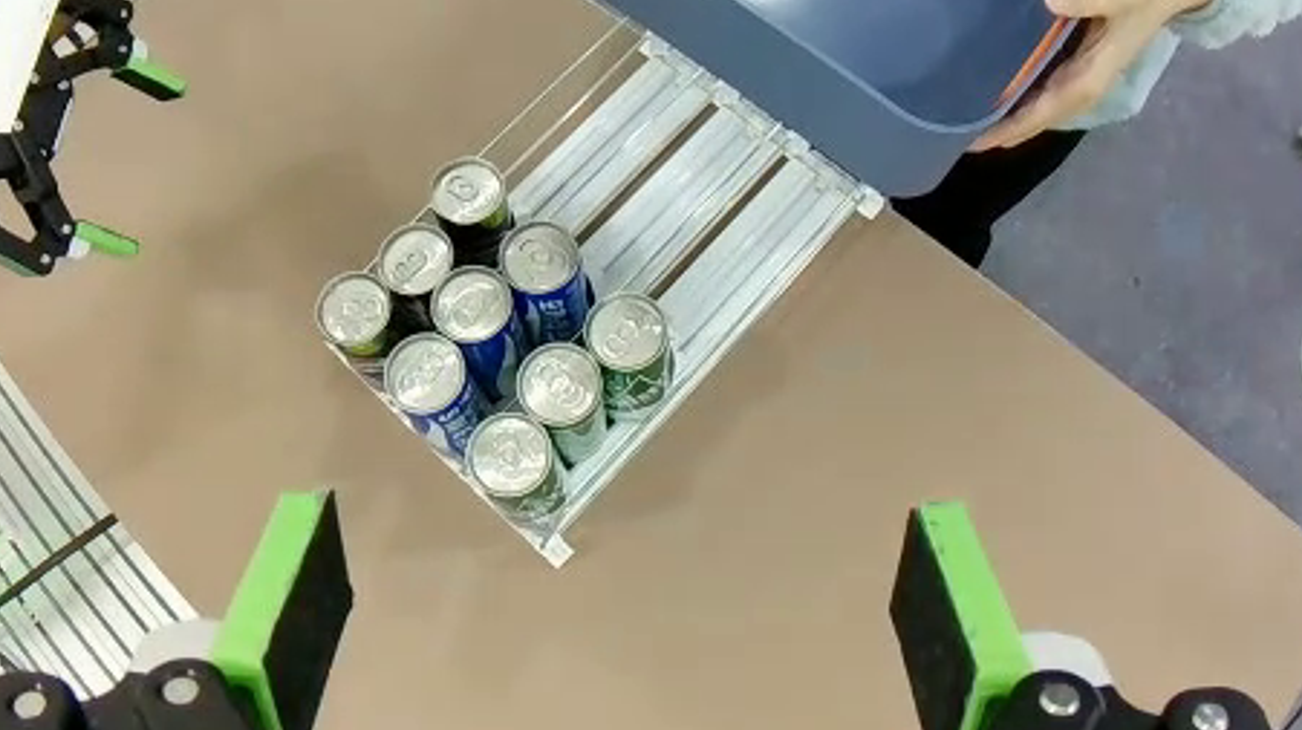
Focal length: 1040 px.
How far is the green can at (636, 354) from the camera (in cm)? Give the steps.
Real size ≈ 4.4 cm
Edge pixels: (602, 364), (671, 344)
Size in the image = √((671 - 602)² + (364 - 344)²) = 72 px
Distance = focal length × real size / size in the image = 1040 × 4.4 / 72 = 63.6 cm
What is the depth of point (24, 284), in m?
0.83
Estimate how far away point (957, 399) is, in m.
0.74
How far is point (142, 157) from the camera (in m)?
0.88
